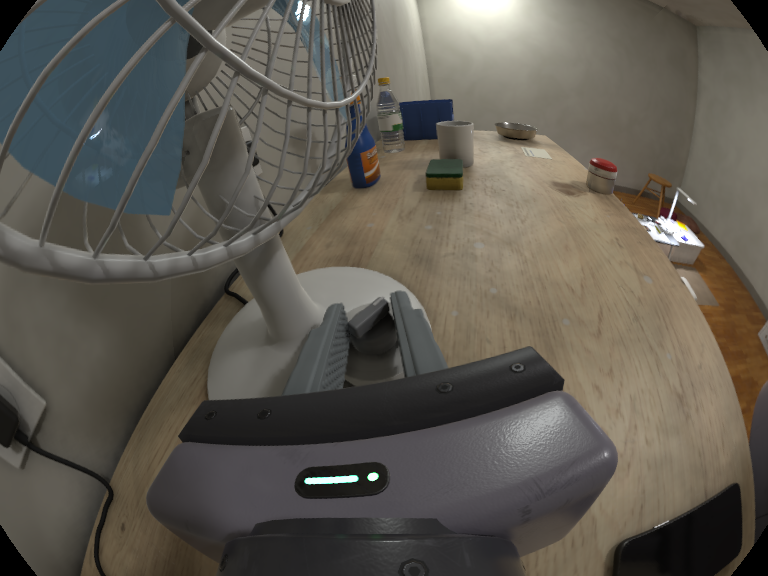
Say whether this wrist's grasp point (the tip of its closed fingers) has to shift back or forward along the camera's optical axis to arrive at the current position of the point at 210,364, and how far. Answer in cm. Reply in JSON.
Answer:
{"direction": "forward", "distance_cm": 2.8}

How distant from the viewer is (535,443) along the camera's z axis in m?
0.041

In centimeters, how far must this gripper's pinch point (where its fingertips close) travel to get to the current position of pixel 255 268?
8.1

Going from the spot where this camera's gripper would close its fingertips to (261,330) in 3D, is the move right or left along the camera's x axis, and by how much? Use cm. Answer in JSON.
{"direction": "left", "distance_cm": 9.2}

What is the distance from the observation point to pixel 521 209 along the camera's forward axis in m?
0.365

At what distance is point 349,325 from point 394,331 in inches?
1.21

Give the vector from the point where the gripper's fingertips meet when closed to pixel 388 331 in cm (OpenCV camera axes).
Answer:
(1.3, 1.0, -1.5)

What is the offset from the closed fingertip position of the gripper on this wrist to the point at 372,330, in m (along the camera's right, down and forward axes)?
(0.002, 0.010, -0.013)

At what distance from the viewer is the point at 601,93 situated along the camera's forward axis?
1.650 m

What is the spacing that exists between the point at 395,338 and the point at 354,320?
32 millimetres

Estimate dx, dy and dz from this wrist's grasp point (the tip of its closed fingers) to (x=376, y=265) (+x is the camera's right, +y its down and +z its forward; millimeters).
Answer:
(1, -43, 125)

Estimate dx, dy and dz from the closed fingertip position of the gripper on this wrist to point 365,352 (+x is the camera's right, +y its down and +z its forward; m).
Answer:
(-0.002, 0.025, -0.010)

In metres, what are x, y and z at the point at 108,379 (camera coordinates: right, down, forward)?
(-0.280, 0.093, 0.162)

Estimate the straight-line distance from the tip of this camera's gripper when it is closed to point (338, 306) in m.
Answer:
0.023

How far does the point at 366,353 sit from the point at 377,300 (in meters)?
0.036

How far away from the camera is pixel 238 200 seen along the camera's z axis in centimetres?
12.1

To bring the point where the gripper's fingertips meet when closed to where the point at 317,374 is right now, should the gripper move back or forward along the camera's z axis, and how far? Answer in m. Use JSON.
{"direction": "back", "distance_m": 0.082}

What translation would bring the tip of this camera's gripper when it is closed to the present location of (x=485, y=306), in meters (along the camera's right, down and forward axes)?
(0.104, 0.000, 0.055)

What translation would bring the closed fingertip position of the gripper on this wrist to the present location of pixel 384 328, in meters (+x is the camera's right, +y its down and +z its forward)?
(0.010, 0.008, -0.013)

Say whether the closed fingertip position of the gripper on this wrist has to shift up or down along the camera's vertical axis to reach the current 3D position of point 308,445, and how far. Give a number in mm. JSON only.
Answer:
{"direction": "down", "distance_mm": 19}
